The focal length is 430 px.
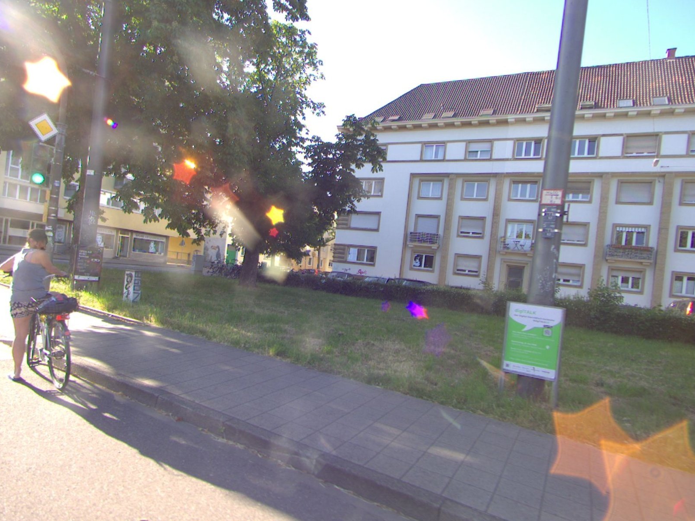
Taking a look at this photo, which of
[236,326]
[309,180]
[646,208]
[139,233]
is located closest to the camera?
[236,326]

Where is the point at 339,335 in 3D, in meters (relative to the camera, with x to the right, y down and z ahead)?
(-0.17, 1.44, 8.43)

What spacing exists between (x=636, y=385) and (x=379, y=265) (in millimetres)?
32496

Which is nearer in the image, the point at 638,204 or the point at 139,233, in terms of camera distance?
the point at 638,204

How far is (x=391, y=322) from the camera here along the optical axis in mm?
12481

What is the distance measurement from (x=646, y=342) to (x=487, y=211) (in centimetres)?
2142

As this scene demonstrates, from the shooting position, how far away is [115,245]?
143ft

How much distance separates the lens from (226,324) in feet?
27.5

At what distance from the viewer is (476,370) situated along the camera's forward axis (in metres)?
7.10

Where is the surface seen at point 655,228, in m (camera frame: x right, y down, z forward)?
(21.77, -2.16, 31.53)

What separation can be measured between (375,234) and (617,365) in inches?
1227

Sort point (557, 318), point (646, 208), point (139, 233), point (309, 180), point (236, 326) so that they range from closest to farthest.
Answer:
point (557, 318), point (236, 326), point (309, 180), point (646, 208), point (139, 233)

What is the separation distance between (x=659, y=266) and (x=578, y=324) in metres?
17.3

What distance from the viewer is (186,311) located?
373 inches

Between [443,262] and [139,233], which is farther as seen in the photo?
[139,233]

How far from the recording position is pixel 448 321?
14.4 metres

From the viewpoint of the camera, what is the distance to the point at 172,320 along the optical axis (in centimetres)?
790

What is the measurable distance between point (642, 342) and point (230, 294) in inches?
604

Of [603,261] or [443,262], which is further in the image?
[443,262]

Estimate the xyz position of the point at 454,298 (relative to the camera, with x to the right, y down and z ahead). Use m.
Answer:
(5.11, 1.74, 20.92)

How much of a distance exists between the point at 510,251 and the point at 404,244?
29.0 feet

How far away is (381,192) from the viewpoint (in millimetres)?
40437

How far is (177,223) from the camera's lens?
12118mm
